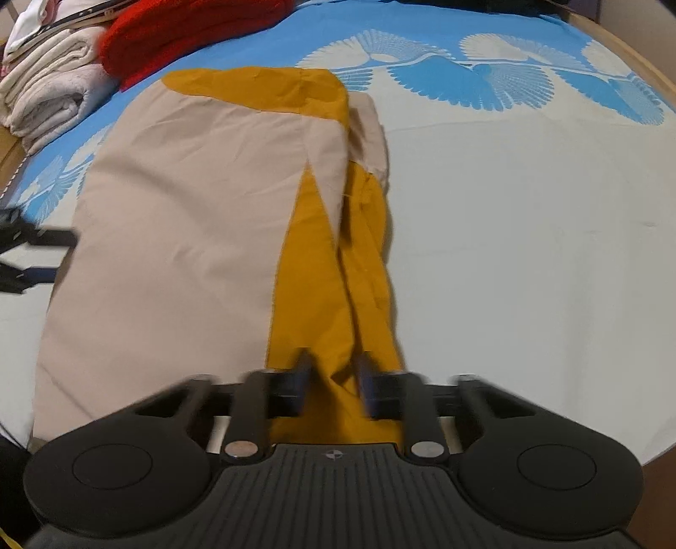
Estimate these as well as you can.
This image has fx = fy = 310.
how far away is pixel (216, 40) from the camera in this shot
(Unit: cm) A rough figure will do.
about 64 centimeters
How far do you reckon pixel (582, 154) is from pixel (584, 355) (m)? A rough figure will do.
about 0.24 meters
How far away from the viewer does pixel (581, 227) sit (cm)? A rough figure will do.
about 22 centimeters
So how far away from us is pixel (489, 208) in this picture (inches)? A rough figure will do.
about 10 inches
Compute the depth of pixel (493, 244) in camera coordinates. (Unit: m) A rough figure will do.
about 0.23 meters
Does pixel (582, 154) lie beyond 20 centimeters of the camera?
yep
